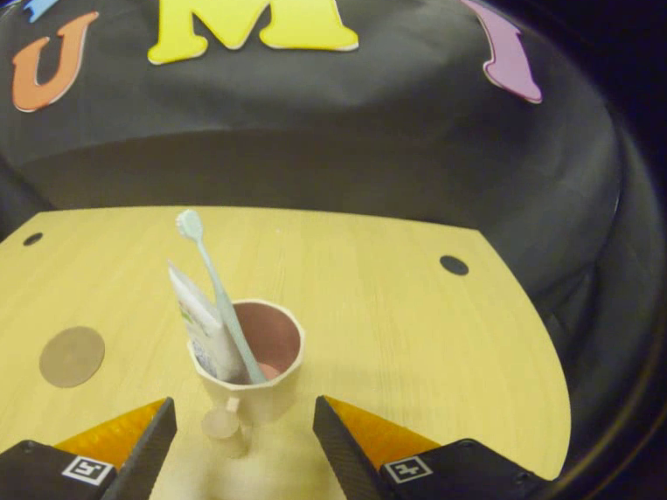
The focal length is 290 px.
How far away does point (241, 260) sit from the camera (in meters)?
0.396

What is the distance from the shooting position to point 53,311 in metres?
0.226

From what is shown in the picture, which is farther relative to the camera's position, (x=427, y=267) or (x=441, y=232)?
(x=441, y=232)

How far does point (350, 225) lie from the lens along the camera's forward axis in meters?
0.534

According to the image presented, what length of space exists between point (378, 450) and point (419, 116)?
1.604ft

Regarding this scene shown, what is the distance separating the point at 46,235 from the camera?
37.0 cm

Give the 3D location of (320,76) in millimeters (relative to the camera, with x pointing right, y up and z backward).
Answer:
(8, 311, -365)

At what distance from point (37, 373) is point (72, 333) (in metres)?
0.081

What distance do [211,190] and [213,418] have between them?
46.9 centimetres

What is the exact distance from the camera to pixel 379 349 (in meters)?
0.301

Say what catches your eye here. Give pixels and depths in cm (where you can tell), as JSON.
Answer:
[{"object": "pale toothbrush", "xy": [215, 286]}, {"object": "coaster", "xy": [72, 356], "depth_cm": 18.6}, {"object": "beige cup", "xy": [252, 389], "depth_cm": 13.9}, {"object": "white toothpaste tube", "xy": [203, 324]}, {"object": "desk", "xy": [385, 326], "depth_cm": 33.3}]

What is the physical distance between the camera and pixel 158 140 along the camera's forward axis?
1.293 ft

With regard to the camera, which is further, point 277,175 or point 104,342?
point 277,175

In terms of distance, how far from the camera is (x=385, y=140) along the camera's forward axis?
1.446 ft

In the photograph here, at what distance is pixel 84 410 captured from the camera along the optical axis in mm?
140

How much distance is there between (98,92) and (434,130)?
2.006 ft

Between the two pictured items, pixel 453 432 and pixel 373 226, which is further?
pixel 373 226

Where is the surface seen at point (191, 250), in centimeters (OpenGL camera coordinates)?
(-21.8, 0.3, -39.5)
